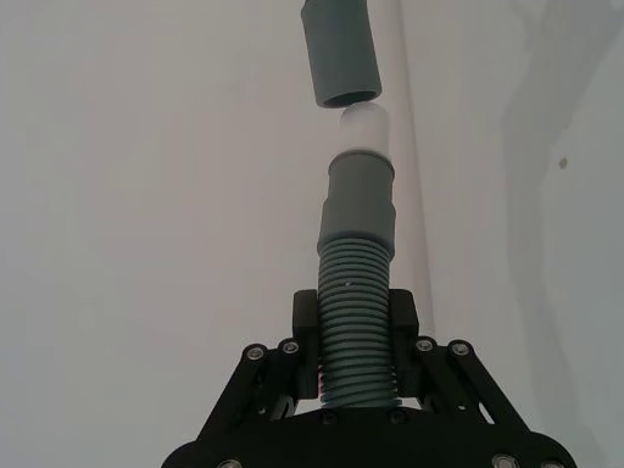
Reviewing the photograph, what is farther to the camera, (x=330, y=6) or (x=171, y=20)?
(x=171, y=20)

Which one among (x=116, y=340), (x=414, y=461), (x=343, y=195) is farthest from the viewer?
(x=116, y=340)

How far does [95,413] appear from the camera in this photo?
0.42 m

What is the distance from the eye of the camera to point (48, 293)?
0.45 m

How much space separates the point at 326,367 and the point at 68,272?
385 mm

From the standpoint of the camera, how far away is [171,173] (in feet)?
1.57

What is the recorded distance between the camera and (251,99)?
497mm

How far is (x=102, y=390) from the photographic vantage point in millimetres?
426

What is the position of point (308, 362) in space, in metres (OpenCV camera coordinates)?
(-0.001, 0.040, 0.148)

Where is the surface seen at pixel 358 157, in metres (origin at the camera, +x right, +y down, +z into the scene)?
(0.018, -0.028, 0.180)

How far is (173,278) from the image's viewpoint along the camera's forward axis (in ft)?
1.47

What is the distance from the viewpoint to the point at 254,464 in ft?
0.33

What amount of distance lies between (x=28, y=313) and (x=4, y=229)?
0.281 ft

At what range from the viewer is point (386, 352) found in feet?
0.49

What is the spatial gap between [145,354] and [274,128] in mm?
247

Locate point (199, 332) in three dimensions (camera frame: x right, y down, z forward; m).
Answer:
(-0.102, 0.089, 0.438)

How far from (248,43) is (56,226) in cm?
26.4

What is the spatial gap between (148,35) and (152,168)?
142 mm

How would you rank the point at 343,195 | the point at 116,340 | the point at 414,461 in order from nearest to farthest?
the point at 414,461
the point at 343,195
the point at 116,340

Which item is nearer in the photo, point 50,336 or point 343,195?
point 343,195

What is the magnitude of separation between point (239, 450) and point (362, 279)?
7.3cm

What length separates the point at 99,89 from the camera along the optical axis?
0.49 m

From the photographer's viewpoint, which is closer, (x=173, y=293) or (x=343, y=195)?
(x=343, y=195)
